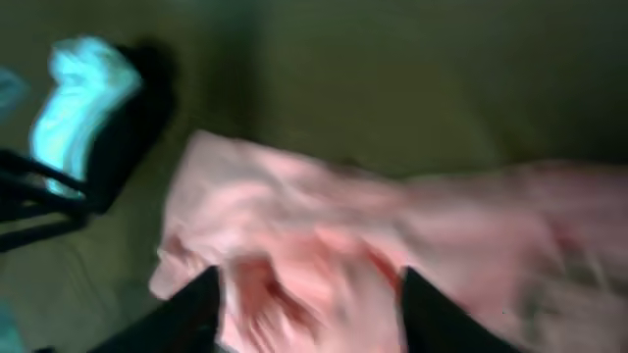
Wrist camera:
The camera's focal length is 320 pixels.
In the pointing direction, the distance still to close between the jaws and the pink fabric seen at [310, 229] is 0.153m.
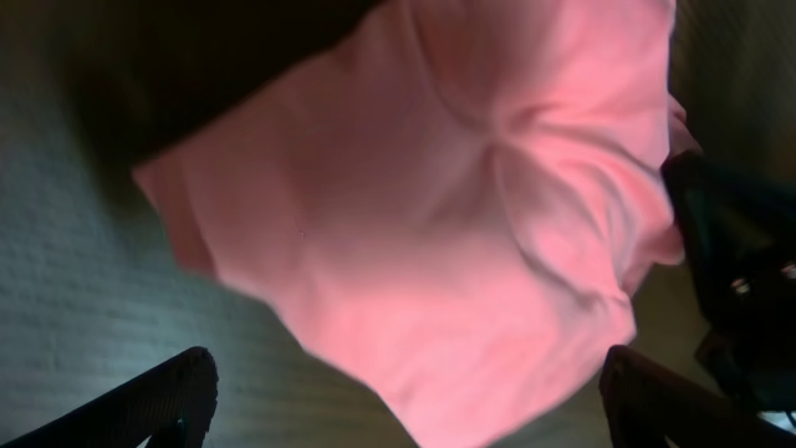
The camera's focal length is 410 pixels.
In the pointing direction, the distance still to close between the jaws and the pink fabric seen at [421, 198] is 0.078m.
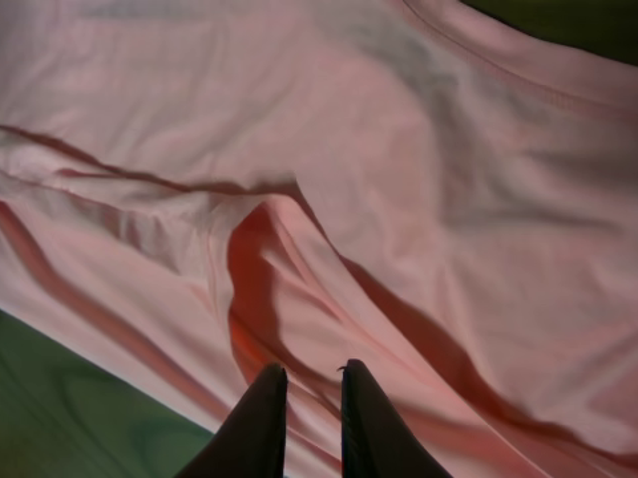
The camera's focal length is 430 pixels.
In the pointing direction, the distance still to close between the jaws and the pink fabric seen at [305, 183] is 0.145m.
